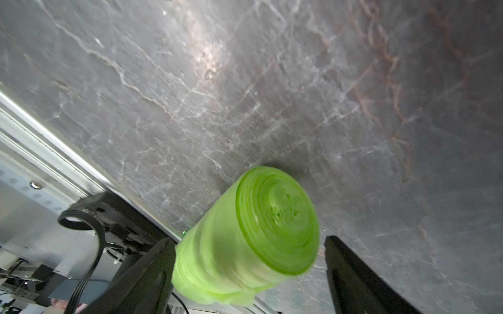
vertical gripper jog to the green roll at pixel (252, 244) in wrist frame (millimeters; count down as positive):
-27
